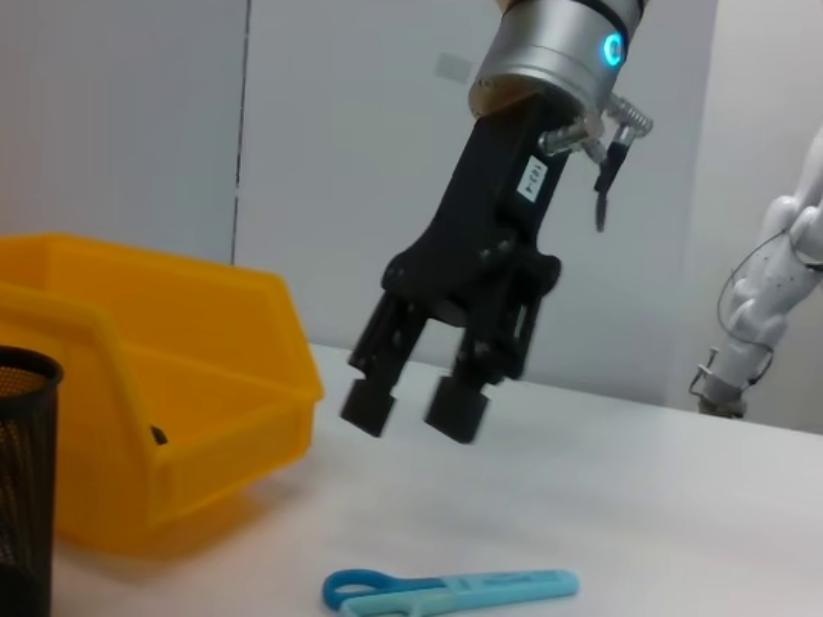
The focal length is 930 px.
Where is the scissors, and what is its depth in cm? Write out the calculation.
Pixel: (455, 590)
Opposite edges: (322, 593), (577, 593)
Size in pixels = 577 - 322 = 255 px
True size ≈ 12.3 cm
Distance from the camera = focal length * true size / size in pixels = 930 * 12.3 / 255 = 44.9 cm
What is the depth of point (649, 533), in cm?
52.0
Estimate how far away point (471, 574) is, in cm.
43.5
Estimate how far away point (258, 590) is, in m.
0.421
